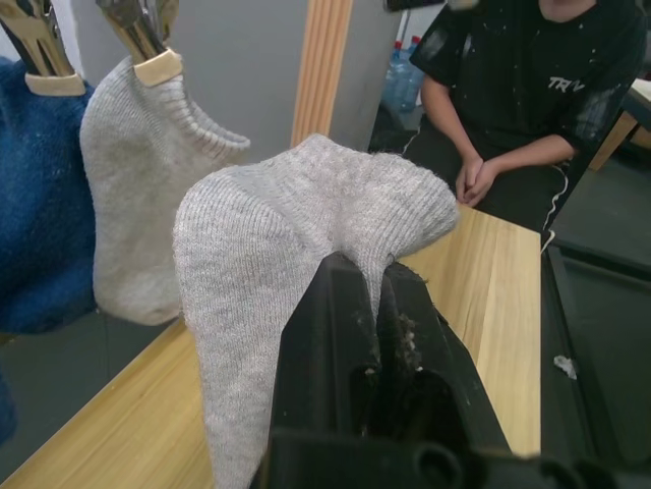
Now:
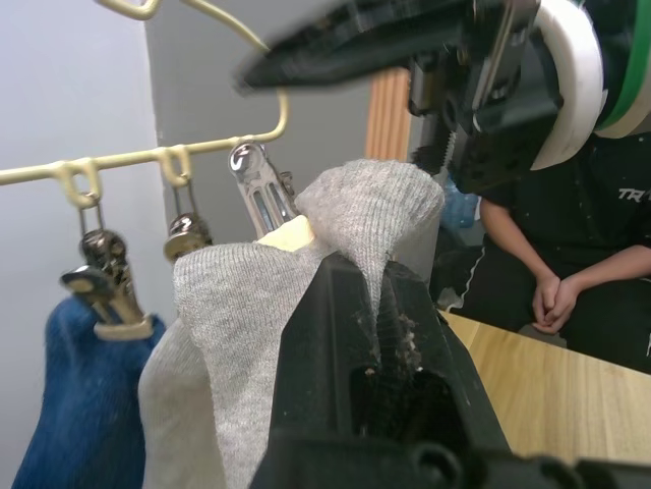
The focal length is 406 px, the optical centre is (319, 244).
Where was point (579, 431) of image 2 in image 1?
[472, 269]
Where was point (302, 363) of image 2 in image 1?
on the gripper
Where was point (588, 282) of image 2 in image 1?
[506, 165]
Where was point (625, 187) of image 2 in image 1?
[555, 76]
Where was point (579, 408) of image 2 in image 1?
[475, 253]
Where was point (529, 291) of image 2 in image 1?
[455, 170]
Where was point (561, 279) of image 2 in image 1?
[484, 161]
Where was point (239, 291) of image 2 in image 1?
moved
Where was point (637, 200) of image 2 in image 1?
[563, 90]
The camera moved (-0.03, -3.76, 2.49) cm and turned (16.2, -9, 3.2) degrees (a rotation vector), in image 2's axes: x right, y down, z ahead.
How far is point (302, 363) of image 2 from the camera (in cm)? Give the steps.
In image 1: it moves with the camera, so can't triangulate
Depth ≈ 6.3 cm
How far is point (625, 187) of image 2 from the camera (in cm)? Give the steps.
In image 1: (555, 76)
Lens distortion: too large to triangulate
Depth ≈ 86.9 cm
